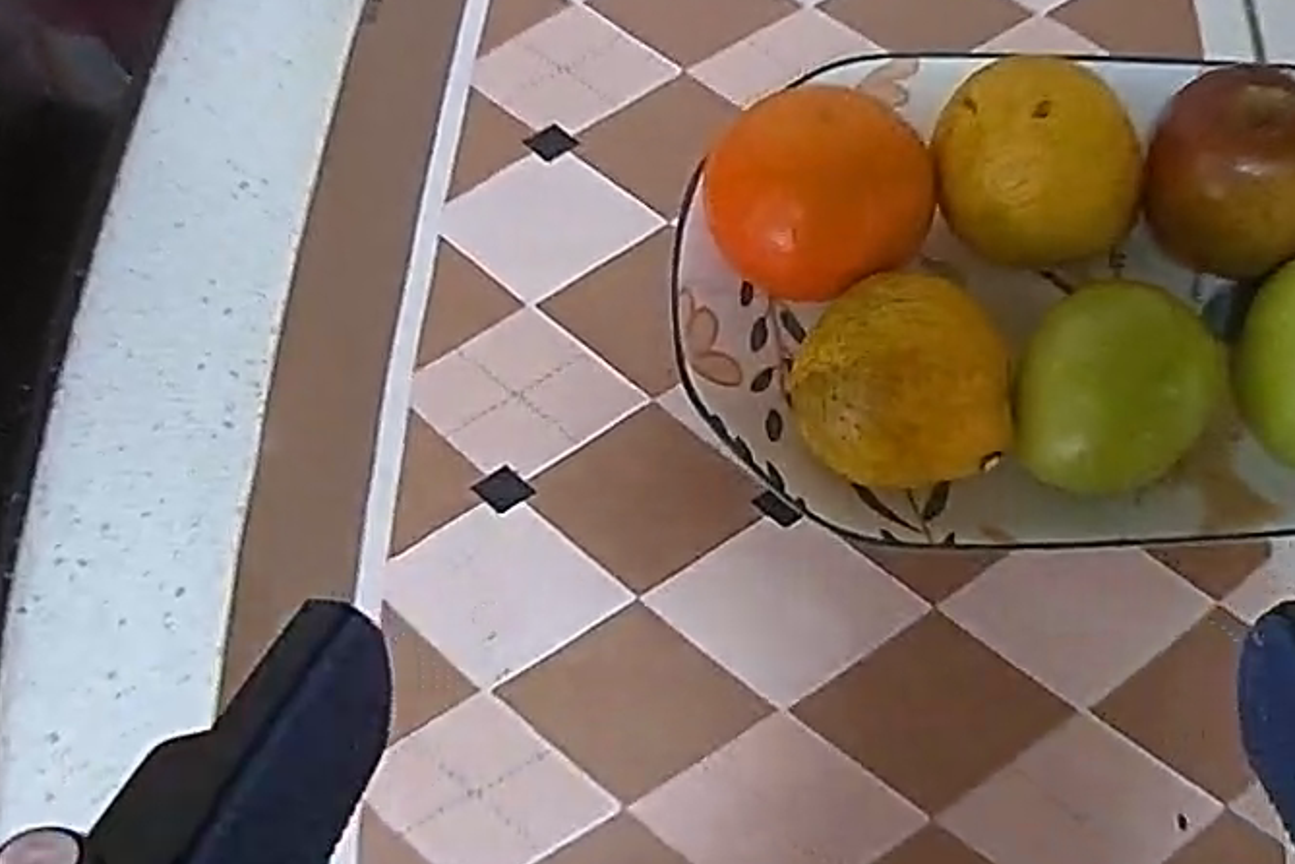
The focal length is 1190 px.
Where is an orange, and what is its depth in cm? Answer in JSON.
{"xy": [815, 183], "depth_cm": 30.7}
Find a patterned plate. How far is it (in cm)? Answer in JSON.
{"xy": [728, 339], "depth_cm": 33.1}
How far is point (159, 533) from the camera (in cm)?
32.4
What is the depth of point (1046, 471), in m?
0.296
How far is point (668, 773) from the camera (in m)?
0.297
